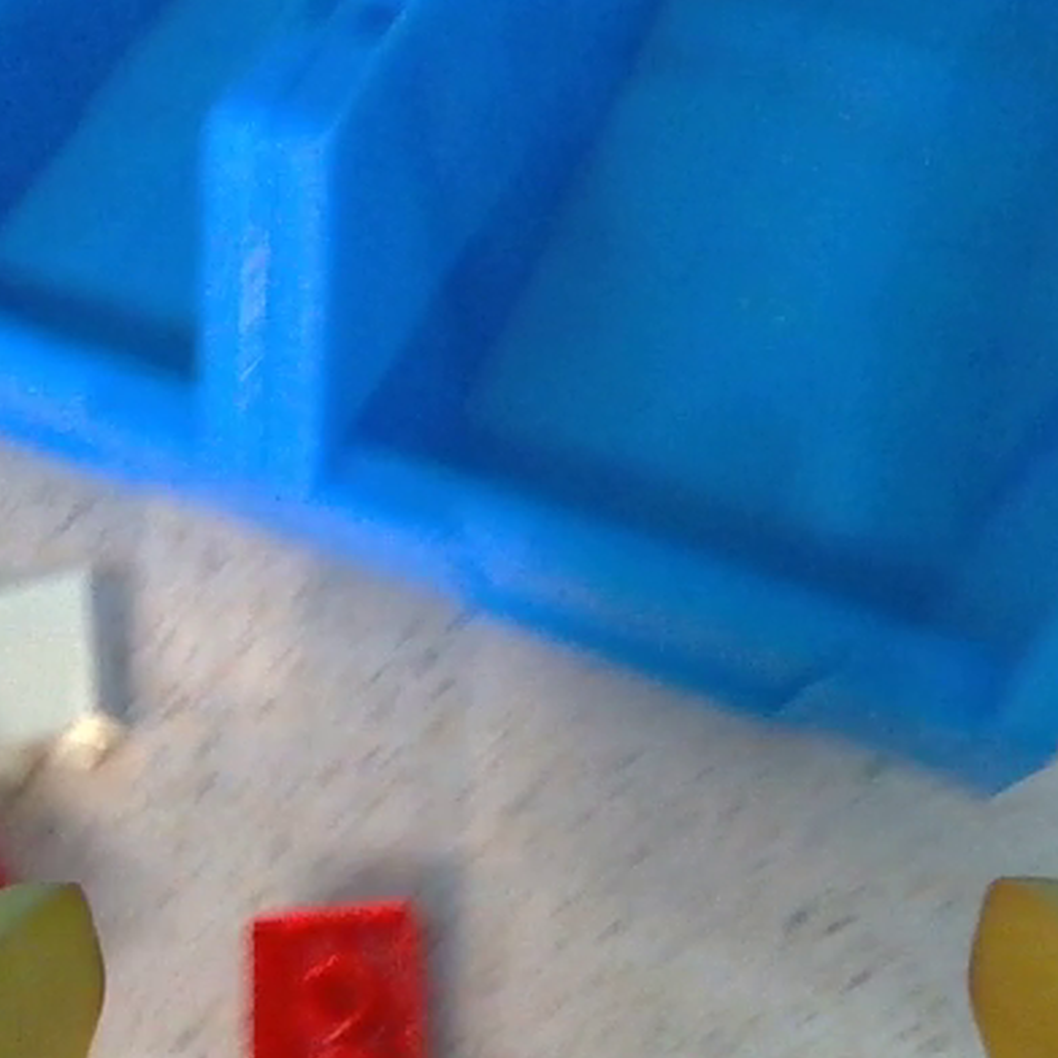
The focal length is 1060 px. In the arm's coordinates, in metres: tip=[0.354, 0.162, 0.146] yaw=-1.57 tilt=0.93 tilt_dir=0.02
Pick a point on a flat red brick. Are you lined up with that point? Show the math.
Flat red brick: at (339, 1035)
Spot straight below the gripper: (557, 1016)
Offset right in the picture ≈ -0.040 m
Offset up in the picture ≈ -0.004 m
Picture right, in the arm's axes = (cos(yaw), sin(yaw)) = (cos(-1.57), sin(-1.57)) = (0.001, -1.000)
Picture up, in the arm's axes = (-sin(yaw), cos(yaw)) = (1.000, 0.001)
Move = offset right × picture right + offset up × picture up = -0.040 × (0.001, -1.000) + (-0.004) × (1.000, 0.001) = (-0.004, 0.040) m
New position = tip + move = (0.354, 0.162) + (-0.004, 0.040) = (0.350, 0.202) m
Distance to move = √((-0.004)² + 0.040²) = 0.040 m
Lined up (within 0.02 m)? 0.040 ≥ 0.02, so no
